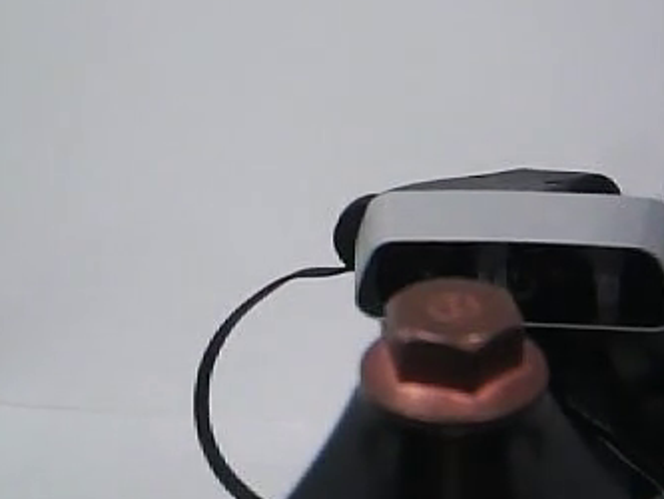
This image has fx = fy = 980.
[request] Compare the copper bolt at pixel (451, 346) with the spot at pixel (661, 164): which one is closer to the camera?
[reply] the copper bolt at pixel (451, 346)
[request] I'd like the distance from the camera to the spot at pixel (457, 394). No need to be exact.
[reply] 4 inches
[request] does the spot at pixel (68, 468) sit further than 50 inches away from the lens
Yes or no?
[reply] no
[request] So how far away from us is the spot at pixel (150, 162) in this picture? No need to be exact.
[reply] 34 inches
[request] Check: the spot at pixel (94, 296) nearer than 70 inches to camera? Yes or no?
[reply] yes
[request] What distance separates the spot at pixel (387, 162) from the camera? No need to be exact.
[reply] 32 inches
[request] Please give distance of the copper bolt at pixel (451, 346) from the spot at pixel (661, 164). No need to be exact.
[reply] 28 inches
